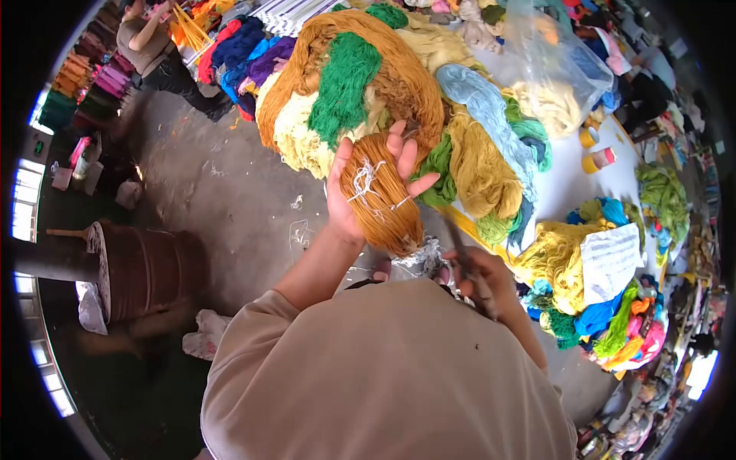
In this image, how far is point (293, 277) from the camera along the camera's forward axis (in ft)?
1.07

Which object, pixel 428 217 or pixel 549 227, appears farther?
pixel 428 217

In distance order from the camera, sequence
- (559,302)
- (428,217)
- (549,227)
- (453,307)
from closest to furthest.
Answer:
(453,307)
(559,302)
(549,227)
(428,217)

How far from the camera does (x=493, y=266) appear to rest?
28.9 cm

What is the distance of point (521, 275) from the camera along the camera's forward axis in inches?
26.75

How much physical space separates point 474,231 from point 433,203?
0.16 m

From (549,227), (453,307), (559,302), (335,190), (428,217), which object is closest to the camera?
(453,307)

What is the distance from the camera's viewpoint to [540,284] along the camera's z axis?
2.145 feet

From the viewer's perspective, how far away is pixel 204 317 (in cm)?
120.3

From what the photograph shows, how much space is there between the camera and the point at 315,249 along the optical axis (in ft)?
1.05

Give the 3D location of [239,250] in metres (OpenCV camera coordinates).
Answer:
(-0.933, 0.125, 1.427)

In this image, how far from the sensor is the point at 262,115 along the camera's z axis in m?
0.67

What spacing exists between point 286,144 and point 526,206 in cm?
82.3

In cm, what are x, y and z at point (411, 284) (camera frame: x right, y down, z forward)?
(4.7, 6.8, 30.3)

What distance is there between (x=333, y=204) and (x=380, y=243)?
8.0 centimetres

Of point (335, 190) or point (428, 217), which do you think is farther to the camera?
point (428, 217)

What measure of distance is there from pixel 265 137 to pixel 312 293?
2.216 ft

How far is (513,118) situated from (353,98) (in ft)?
1.89

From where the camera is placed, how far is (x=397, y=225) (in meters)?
0.29

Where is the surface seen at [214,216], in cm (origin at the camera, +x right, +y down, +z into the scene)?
(-119.6, -12.3, 144.9)

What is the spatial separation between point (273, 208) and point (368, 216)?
4.459 ft

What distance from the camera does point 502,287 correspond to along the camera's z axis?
28.8cm

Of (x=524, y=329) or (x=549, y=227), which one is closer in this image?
(x=524, y=329)
